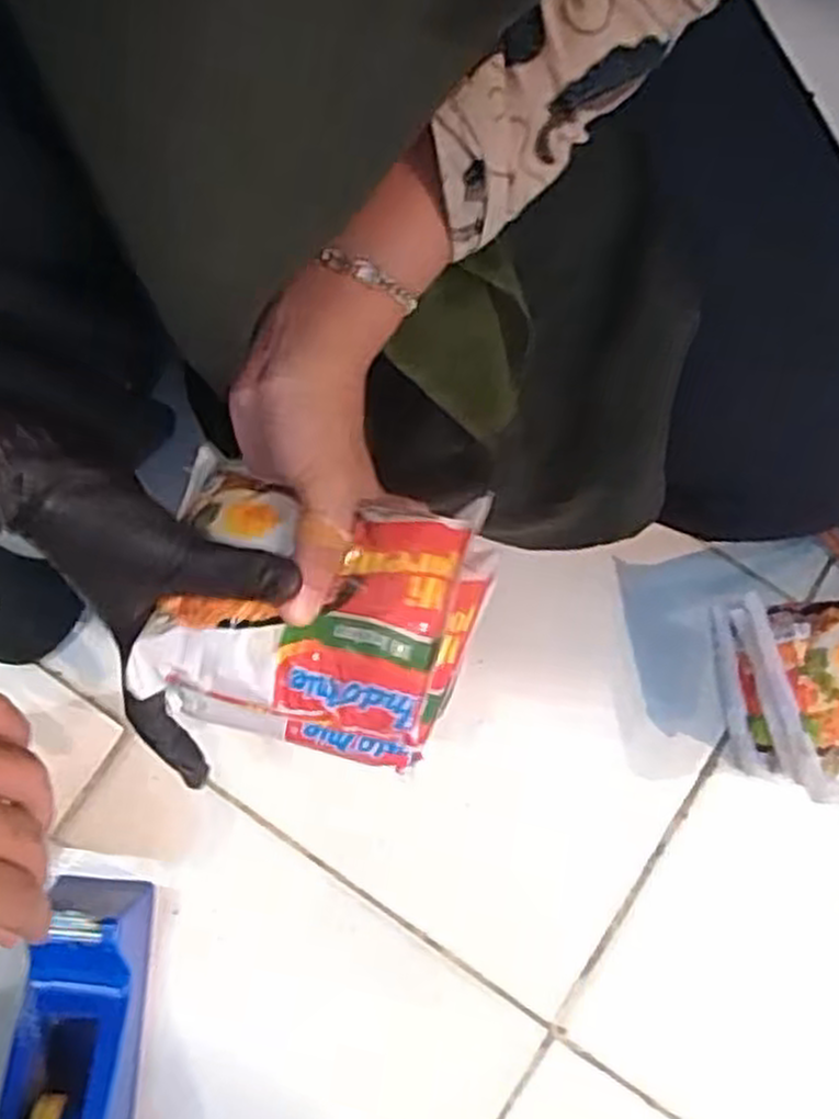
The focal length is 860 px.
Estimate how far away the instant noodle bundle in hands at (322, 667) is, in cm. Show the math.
Edge pixels: (180, 510), (489, 595)
Physical size: about 13.5 cm
Size in pixels = sqrt((489 - 180)^2 + (595 - 510)^2) = 320 px
Depth = focal length * physical size / size in pixels = 860 * 13.5 / 320 = 36.3 cm
